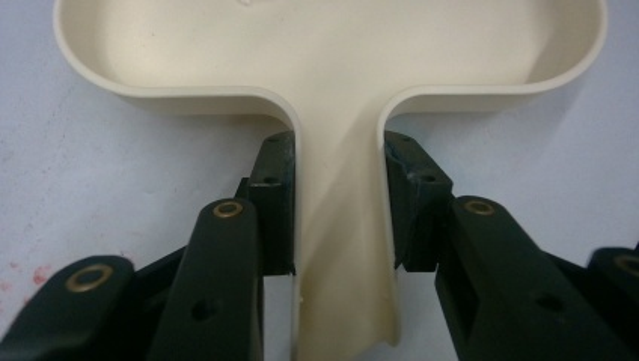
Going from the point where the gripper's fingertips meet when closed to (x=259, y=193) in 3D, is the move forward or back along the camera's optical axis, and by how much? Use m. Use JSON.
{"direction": "back", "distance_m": 0.035}

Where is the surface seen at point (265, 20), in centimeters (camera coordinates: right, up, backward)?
(-2.0, 5.9, -11.9)

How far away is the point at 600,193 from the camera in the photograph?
12.6 centimetres

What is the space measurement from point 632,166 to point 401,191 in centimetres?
11.2

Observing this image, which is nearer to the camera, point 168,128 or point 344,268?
point 344,268

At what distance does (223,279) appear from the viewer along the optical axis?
54mm

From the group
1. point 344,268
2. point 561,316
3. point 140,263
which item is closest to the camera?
point 561,316

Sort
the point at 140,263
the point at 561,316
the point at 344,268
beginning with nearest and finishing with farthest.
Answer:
1. the point at 561,316
2. the point at 344,268
3. the point at 140,263

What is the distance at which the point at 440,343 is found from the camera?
12.0 cm

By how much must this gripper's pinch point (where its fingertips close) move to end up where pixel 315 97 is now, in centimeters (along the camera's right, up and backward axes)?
(-0.6, 2.4, -0.3)

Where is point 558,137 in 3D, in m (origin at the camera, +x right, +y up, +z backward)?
(0.094, 0.017, -0.128)

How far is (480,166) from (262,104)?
0.284 feet

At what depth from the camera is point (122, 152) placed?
0.13 meters

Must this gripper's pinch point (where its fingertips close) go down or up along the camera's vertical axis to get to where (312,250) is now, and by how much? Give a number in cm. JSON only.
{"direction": "down", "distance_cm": 2.6}

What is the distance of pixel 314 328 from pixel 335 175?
0.155 ft

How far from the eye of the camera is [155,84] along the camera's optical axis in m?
0.11

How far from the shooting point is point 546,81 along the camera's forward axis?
9.2 centimetres

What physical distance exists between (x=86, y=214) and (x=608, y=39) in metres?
0.22

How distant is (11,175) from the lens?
0.411 feet

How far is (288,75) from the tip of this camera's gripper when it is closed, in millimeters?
36

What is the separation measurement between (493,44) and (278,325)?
0.13 meters

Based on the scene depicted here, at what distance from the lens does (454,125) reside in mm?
128

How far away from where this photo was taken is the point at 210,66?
0.379 feet

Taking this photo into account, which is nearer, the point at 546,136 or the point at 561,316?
the point at 561,316

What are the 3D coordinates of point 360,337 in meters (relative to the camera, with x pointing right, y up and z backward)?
(0.012, -0.047, -0.098)

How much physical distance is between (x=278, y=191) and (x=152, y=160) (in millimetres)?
77

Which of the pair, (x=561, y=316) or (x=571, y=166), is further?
(x=571, y=166)
